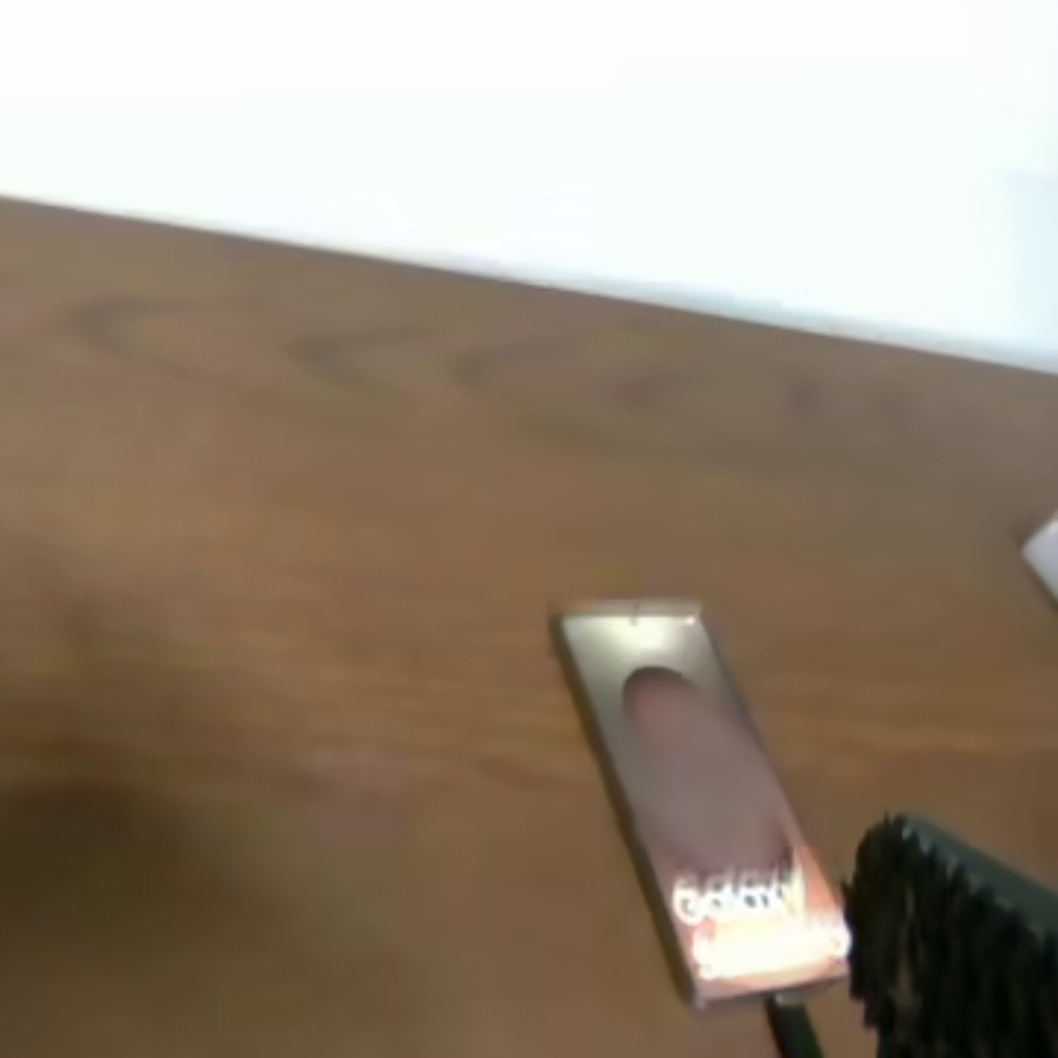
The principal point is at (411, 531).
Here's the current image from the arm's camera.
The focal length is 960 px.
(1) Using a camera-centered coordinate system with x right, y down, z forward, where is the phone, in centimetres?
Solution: (11.1, 10.2, 36.7)
